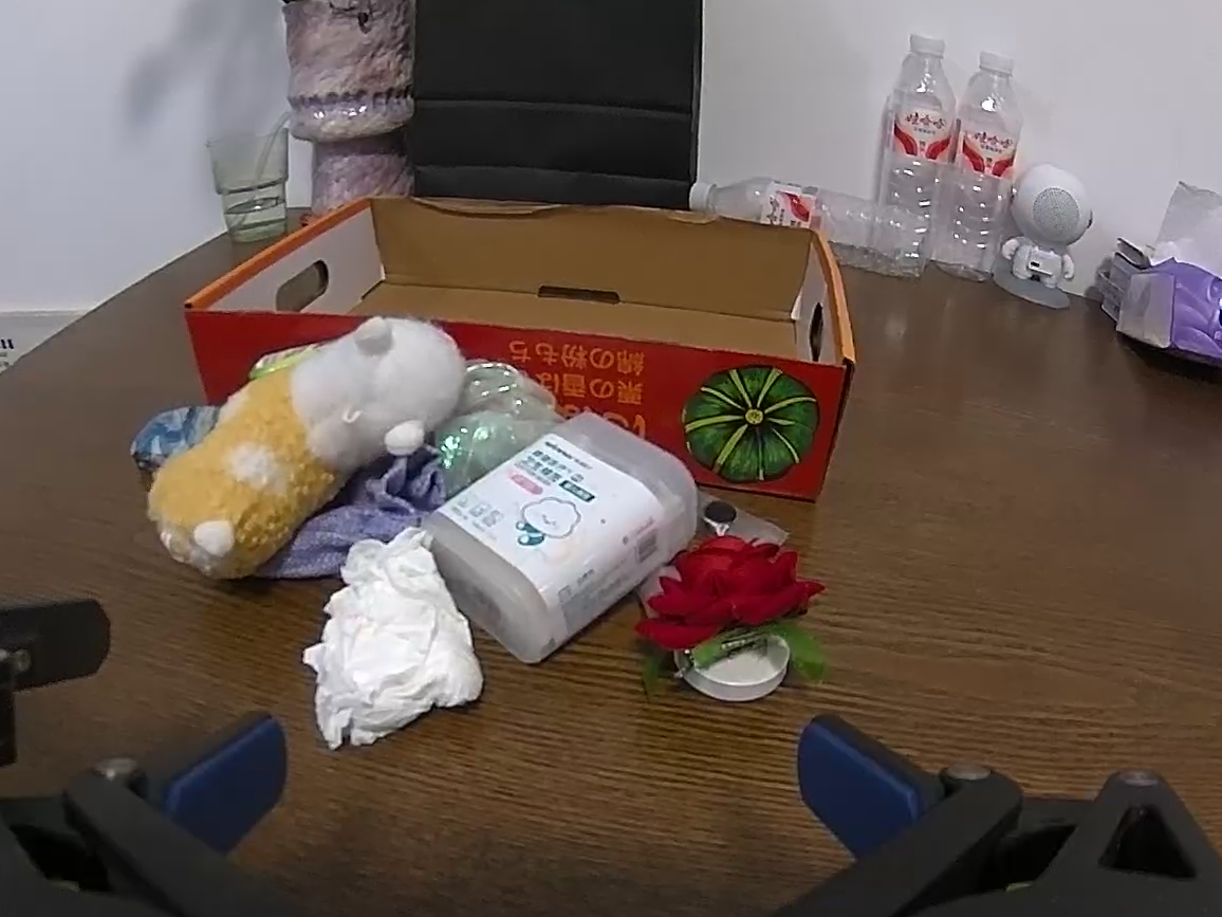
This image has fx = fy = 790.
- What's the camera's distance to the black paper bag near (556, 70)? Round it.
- The depth is 24 inches.
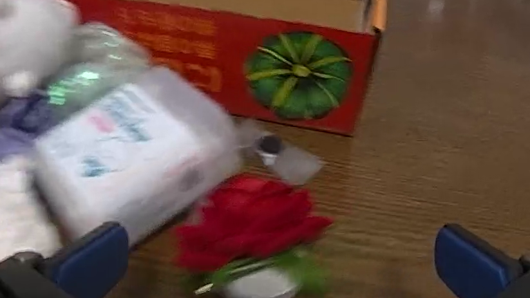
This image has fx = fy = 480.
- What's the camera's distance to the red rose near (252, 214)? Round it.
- The depth is 7 inches.
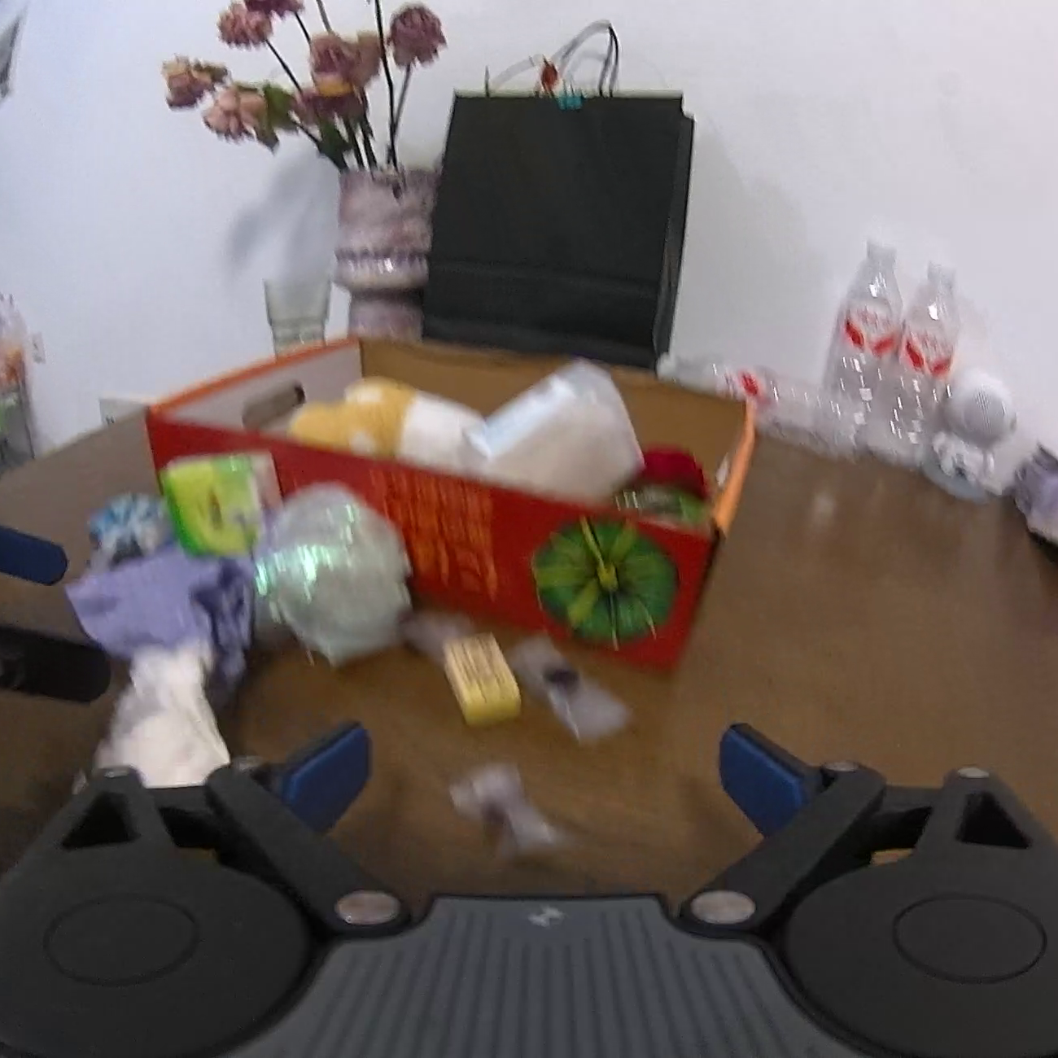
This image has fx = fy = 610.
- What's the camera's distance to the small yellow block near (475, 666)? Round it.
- The depth is 9 inches.
